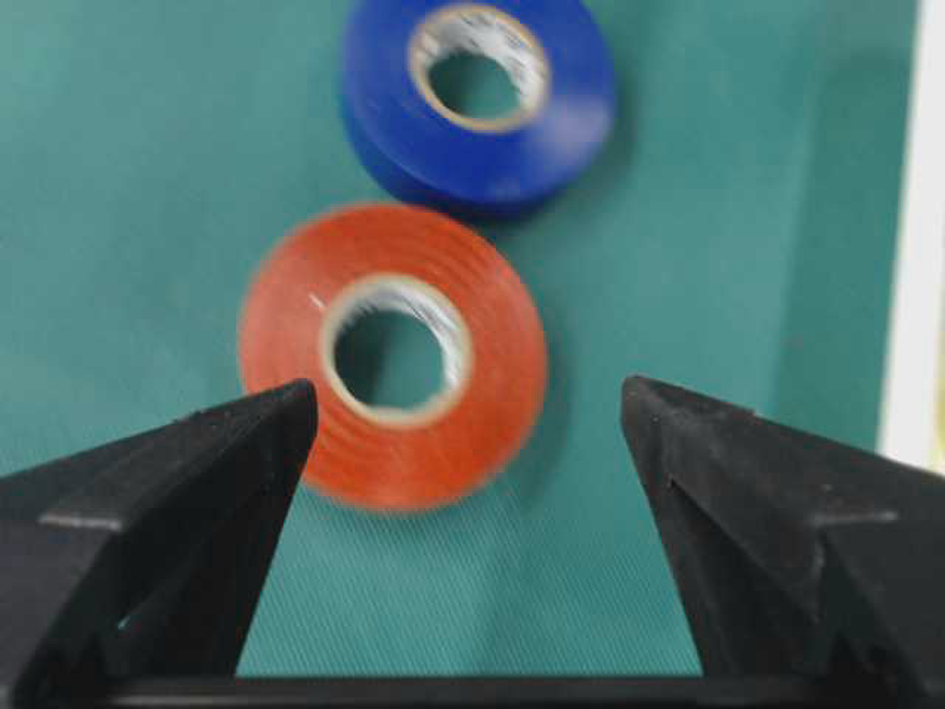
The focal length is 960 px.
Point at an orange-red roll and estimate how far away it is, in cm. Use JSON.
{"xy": [386, 257], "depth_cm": 23.6}
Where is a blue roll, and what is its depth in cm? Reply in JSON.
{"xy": [437, 158], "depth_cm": 24.6}
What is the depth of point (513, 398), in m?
0.234
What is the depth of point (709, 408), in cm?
12.9
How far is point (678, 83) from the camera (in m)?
0.287
